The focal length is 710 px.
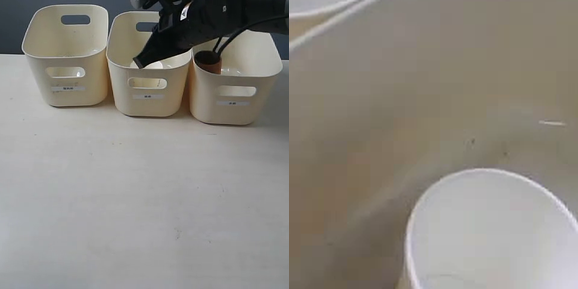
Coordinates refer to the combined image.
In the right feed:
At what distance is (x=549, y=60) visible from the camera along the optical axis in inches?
13.74

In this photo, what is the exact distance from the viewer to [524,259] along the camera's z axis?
0.901 ft

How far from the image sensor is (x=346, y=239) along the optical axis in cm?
33.1

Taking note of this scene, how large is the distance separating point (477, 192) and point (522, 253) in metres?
0.031

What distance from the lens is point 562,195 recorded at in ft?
1.215

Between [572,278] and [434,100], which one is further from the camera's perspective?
[434,100]

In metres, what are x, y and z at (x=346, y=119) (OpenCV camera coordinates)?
(-0.031, -0.009, 0.259)

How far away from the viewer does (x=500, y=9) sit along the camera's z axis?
0.948 ft

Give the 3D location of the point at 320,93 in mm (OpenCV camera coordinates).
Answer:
(-36, -16, 233)

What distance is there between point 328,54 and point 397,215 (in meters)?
0.137

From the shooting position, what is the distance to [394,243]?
33.6cm

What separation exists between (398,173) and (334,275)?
57 millimetres

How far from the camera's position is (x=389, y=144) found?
12.12 inches

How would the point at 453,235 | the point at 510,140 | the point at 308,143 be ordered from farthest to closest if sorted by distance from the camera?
1. the point at 510,140
2. the point at 453,235
3. the point at 308,143

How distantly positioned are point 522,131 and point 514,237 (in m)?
0.120

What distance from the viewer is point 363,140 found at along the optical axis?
0.283m

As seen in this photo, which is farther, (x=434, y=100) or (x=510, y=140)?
(x=510, y=140)

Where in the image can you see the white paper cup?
[503, 262]
